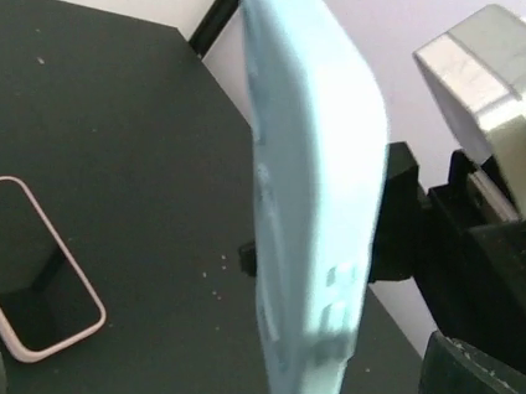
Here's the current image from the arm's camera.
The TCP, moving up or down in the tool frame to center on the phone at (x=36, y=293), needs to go 14 cm down.
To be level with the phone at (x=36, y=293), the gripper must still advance 22 cm.
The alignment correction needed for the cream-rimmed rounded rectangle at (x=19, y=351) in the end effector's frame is 13 cm left and 16 cm down.
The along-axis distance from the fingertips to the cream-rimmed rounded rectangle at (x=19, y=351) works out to 17 cm.
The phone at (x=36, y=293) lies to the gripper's left.
